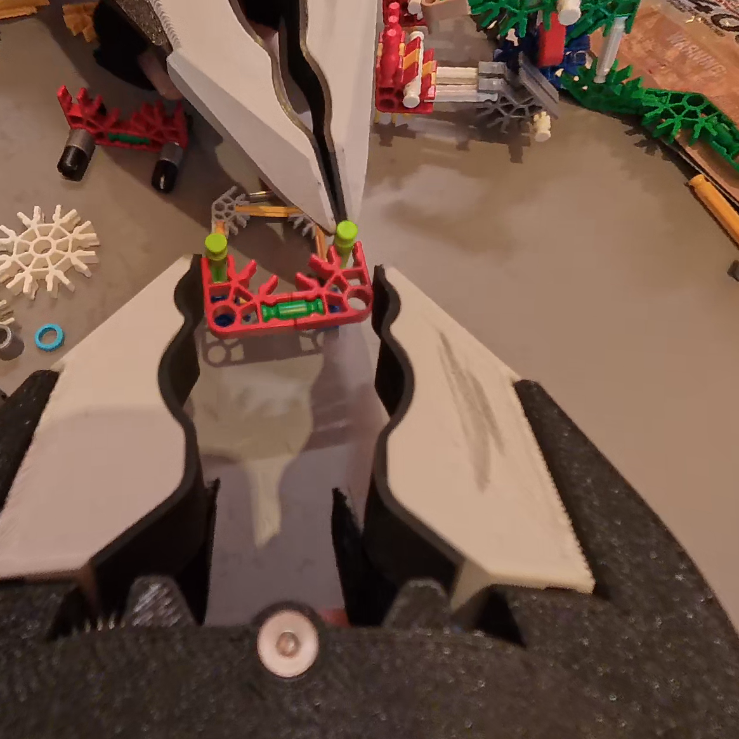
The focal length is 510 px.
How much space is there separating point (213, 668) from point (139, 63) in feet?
0.65

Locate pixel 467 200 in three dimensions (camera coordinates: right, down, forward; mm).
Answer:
(38, -72, 215)

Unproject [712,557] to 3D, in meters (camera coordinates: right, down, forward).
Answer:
(0.101, 0.055, 0.182)

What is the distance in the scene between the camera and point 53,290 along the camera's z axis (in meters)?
0.16

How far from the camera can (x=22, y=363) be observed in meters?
0.16

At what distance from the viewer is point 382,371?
11.4cm

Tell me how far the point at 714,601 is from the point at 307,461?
0.373 feet

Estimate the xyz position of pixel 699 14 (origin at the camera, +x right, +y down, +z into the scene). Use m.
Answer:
(0.158, -0.176, 0.262)

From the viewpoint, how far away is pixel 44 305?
16.4 centimetres

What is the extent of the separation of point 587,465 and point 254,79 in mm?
117

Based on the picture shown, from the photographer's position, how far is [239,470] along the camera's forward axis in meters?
0.16

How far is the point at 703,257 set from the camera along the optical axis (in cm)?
22.5

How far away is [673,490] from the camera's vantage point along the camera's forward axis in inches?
7.37

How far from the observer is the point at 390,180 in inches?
8.32

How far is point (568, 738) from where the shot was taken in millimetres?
52
